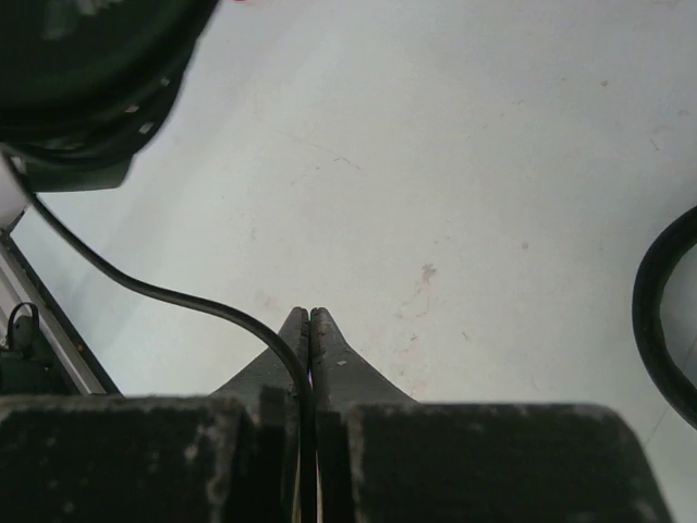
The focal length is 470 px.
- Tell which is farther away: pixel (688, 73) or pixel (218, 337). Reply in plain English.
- Of the two, pixel (688, 73) and pixel (218, 337), the farther is pixel (218, 337).
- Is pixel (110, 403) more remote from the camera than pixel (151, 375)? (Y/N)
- N
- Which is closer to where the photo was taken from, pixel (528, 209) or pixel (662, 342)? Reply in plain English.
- Looking at pixel (528, 209) and pixel (662, 342), the camera sits closer to pixel (662, 342).
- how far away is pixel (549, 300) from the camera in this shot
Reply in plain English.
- From the lens, pixel (549, 300) is about 33.0 centimeters away.
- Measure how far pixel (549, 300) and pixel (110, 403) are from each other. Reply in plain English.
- Pixel (549, 300) and pixel (110, 403) are 33.4 centimeters apart.
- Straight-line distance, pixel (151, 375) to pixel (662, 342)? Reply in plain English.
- The distance separating pixel (151, 375) and pixel (662, 342) is roughly 40.6 centimeters.
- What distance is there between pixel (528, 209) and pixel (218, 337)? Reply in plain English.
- The vector from pixel (528, 209) to pixel (218, 337) has a length of 28.1 centimeters.
